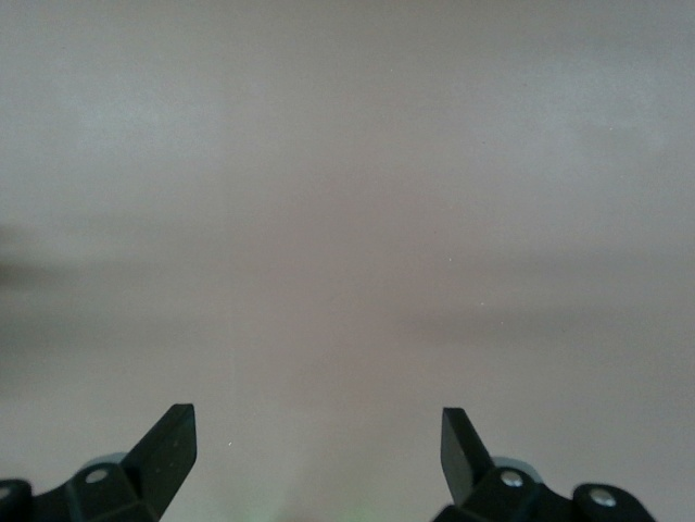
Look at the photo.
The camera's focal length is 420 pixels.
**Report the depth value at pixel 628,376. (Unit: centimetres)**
62.3 cm

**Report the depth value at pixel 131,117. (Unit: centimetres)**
53.4 cm

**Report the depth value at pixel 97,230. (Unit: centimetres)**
56.5 cm

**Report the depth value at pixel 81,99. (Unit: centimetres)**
52.9 cm

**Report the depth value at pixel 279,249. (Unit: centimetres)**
57.5 cm

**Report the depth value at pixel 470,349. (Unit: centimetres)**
61.1 cm

